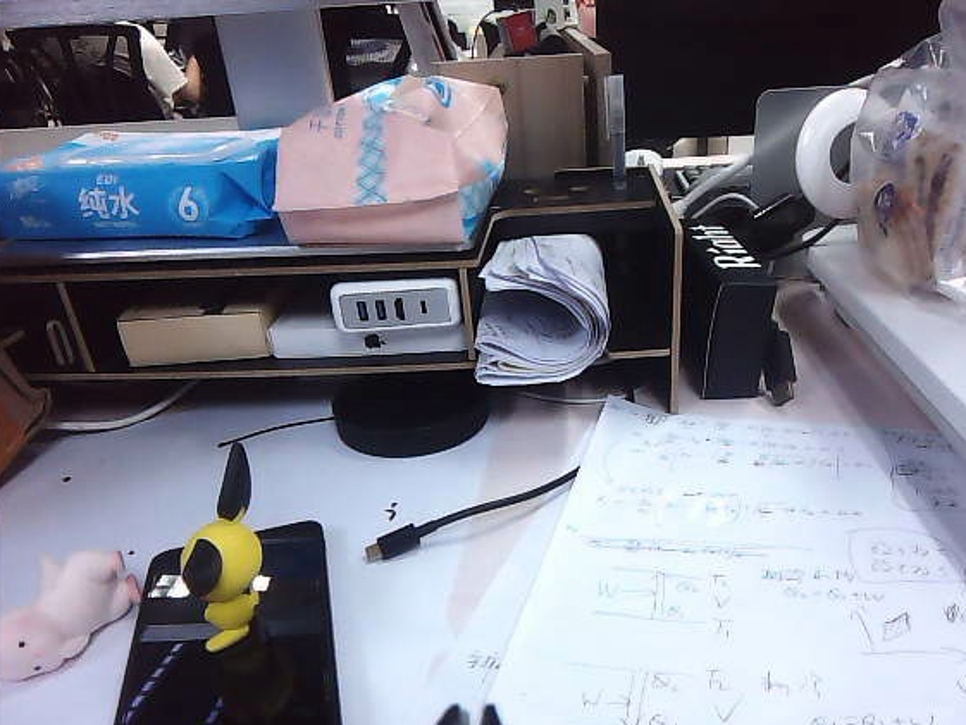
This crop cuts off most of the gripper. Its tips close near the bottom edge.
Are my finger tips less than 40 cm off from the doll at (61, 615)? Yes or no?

Yes.

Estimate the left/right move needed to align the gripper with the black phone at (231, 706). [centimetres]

Left 11.2 cm.

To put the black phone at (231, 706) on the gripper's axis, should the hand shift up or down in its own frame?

Down.

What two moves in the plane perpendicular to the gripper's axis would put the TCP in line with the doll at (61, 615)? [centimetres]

Left 20.0 cm; down 16.4 cm.

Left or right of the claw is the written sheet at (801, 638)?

Right.

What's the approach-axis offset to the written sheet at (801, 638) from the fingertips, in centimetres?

Around 16.6 cm.

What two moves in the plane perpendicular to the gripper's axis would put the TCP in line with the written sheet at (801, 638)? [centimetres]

Right 10.8 cm; down 16.6 cm.

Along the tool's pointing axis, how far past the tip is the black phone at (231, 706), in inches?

Around 5.0 in.

